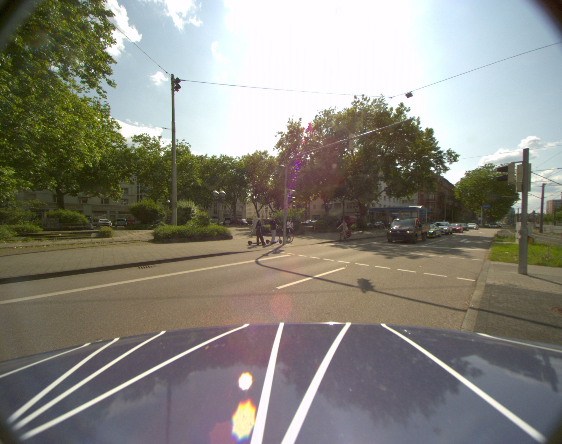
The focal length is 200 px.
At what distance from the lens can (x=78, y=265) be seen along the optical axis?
704 cm

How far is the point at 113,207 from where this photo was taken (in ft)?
165

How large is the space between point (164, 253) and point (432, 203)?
82.3 m

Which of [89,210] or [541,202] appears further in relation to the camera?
[89,210]

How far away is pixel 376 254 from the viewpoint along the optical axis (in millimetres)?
10229

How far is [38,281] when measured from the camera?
5.48 meters

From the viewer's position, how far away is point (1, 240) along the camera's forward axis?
36.5 ft

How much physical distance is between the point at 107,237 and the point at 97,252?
6257mm

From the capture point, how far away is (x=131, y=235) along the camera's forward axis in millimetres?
16944

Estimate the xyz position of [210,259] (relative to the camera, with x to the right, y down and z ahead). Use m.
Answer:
(-3.18, 1.56, 8.76)

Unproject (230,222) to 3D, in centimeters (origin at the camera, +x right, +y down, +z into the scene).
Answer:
(-1392, -36, 5352)

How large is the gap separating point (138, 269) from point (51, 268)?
260 centimetres

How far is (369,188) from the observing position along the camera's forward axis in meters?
25.9

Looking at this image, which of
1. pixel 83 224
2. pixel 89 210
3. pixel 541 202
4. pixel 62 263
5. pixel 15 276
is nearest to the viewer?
pixel 15 276

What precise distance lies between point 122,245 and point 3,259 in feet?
14.9

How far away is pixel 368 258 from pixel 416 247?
22.1ft

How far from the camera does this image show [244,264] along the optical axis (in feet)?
25.6

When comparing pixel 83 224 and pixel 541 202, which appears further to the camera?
pixel 541 202

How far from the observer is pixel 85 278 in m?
6.09

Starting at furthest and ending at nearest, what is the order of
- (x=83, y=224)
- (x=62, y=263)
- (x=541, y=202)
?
(x=541, y=202) > (x=83, y=224) > (x=62, y=263)

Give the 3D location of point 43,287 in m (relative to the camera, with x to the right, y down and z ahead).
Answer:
(-6.38, 1.69, 5.27)

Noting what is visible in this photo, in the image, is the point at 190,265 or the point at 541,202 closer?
the point at 190,265

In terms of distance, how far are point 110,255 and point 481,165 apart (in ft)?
324
